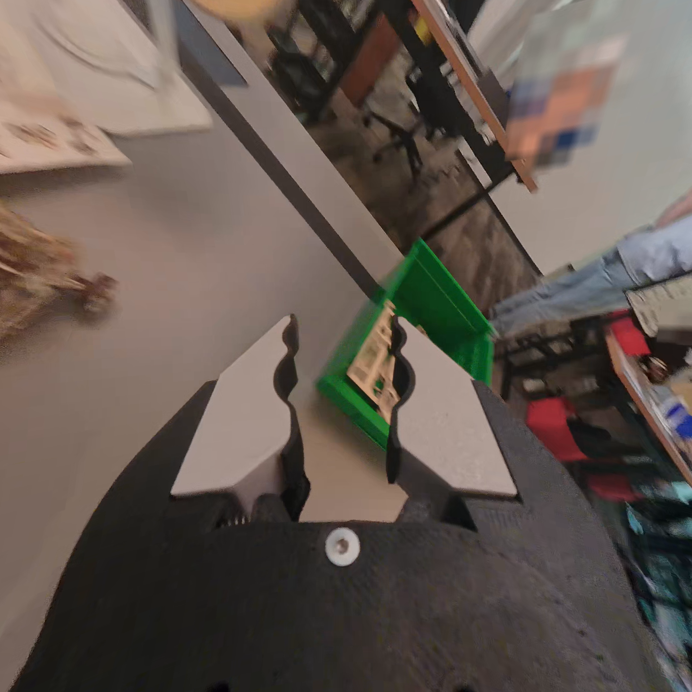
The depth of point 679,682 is 2.1 meters.
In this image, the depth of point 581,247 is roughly 3.8 meters.
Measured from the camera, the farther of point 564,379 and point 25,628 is point 564,379.
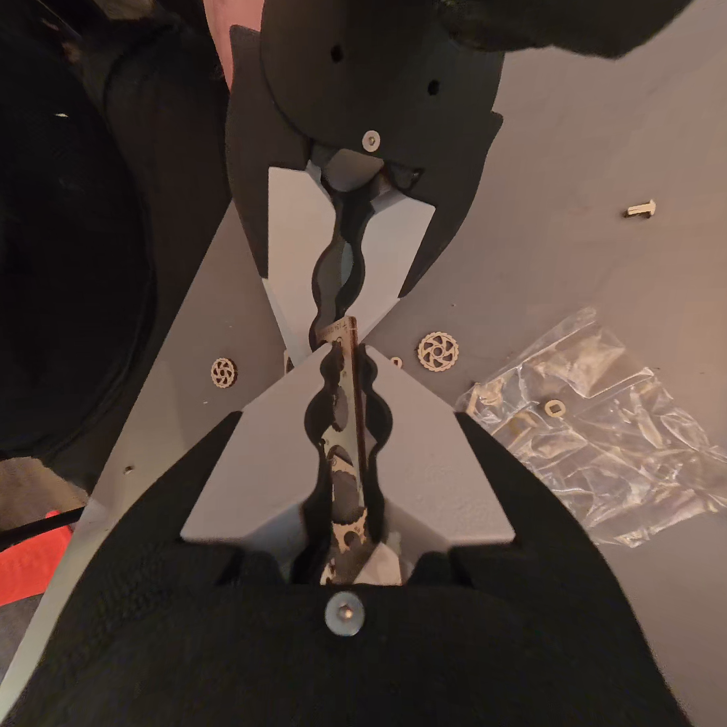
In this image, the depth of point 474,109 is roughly 0.1 meters.
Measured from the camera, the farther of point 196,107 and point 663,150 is point 196,107.
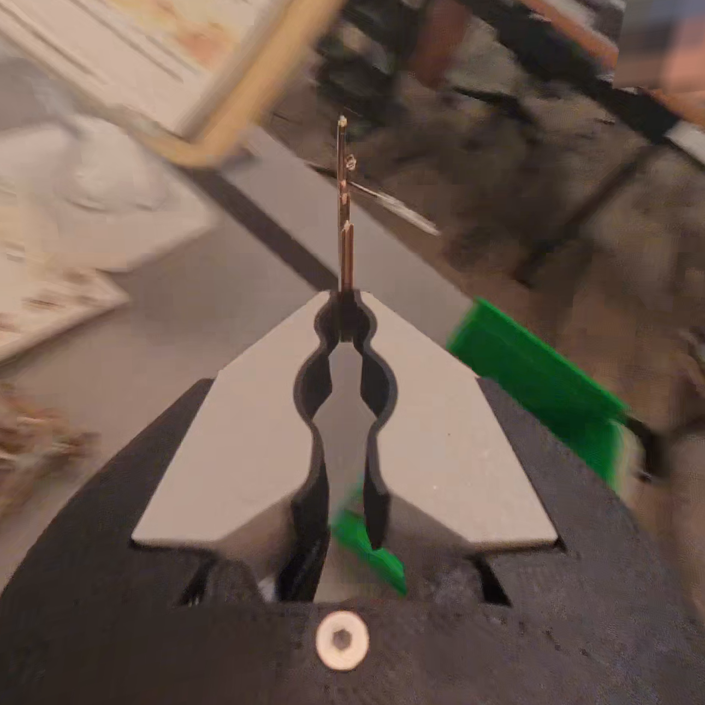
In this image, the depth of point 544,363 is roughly 0.5 meters.
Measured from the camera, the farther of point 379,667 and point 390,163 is point 390,163.
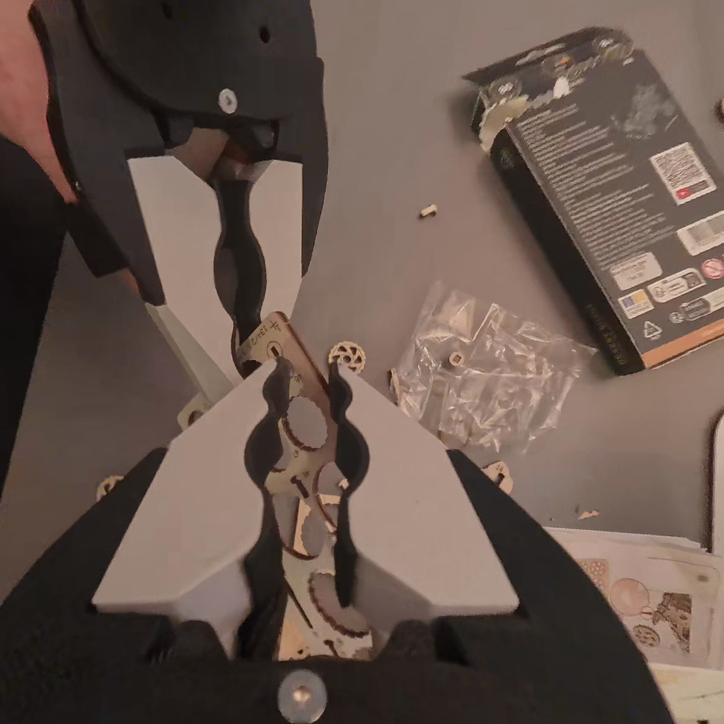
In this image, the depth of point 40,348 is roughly 0.2 meters.
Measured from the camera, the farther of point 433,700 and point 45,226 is point 45,226.
